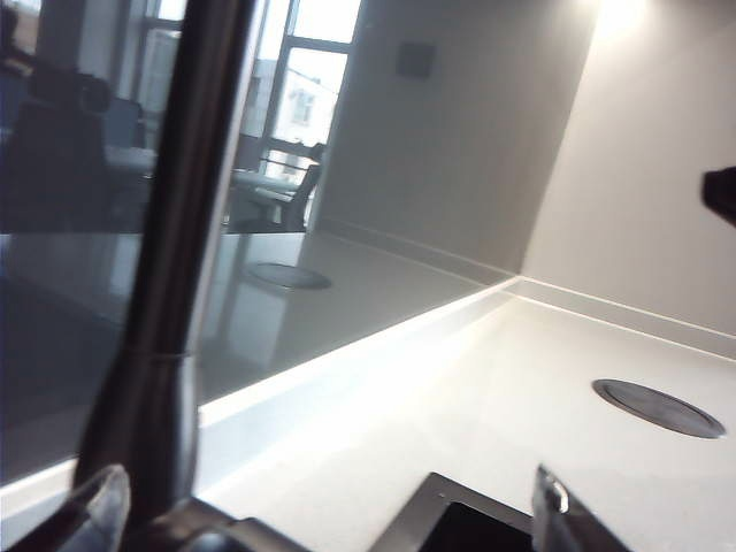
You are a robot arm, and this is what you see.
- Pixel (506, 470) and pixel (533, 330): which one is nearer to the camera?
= pixel (506, 470)
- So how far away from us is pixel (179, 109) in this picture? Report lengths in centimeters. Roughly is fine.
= 16
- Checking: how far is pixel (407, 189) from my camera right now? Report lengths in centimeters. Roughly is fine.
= 57
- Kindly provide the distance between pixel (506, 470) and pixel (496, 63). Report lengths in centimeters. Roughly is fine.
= 53
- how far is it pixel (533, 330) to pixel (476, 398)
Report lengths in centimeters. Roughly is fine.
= 48
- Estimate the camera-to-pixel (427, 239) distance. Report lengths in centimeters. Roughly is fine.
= 66
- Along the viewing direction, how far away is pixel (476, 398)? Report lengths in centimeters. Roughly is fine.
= 61
